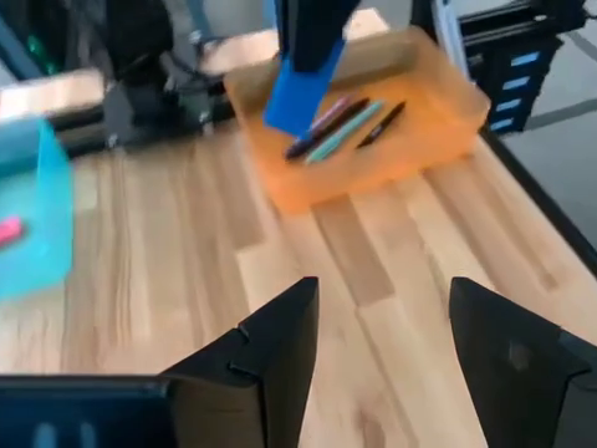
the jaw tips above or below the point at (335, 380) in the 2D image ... above
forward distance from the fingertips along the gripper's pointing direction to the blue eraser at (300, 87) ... 164 millimetres
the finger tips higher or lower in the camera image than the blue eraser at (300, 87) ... lower
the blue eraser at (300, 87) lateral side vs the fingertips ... left
